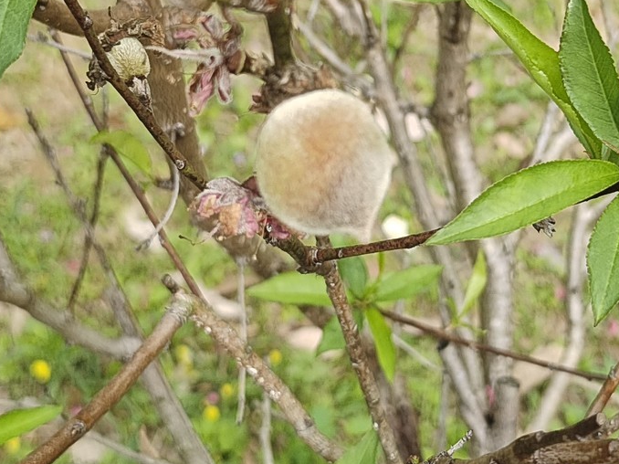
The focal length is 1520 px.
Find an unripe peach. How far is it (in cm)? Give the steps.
Pixel: (324, 164)
Endpoints: (300, 94), (346, 237)
Size in the image = √((346 - 300)² + (237 - 94)²) = 150 px
Physical size ≈ 3.7 cm
Distance = focal length × physical size / size in the image = 1520 × 3.7 / 150 = 37.5 cm
